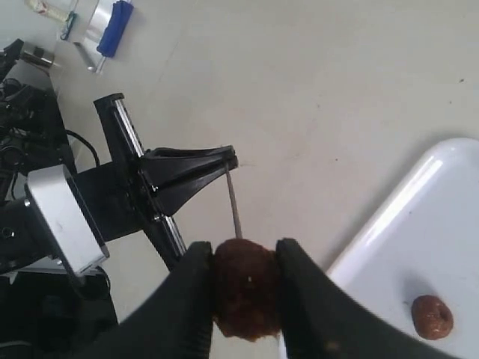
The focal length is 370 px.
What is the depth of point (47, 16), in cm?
173.4
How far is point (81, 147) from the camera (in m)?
1.070
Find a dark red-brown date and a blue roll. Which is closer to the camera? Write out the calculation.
Dark red-brown date: at (246, 287), depth ≈ 10.2 cm
Blue roll: at (116, 18), depth ≈ 104.5 cm
Comparison: 10.2 < 104.5
Closer to the camera: dark red-brown date
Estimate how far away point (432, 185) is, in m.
0.300
